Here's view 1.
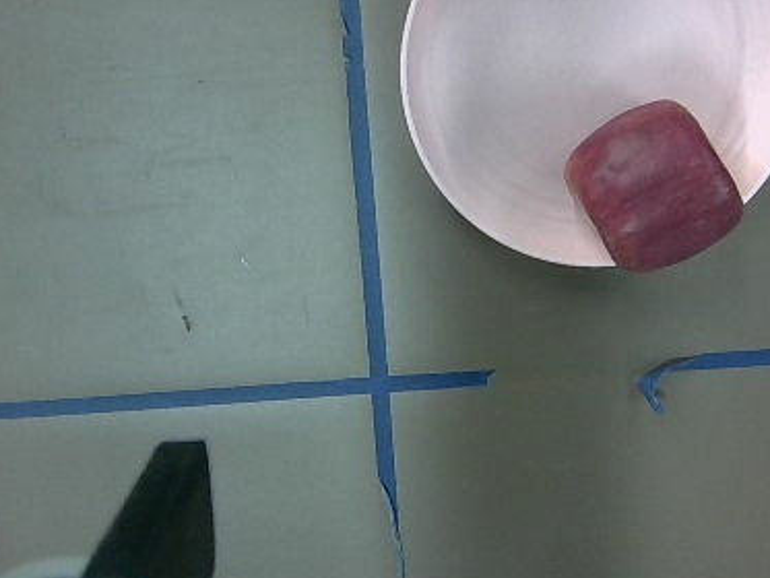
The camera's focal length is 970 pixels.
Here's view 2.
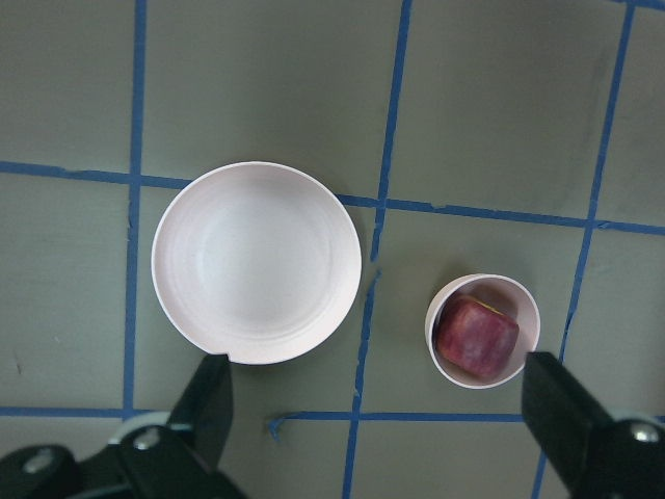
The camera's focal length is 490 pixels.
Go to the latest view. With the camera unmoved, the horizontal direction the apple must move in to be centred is left.
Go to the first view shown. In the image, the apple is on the right.
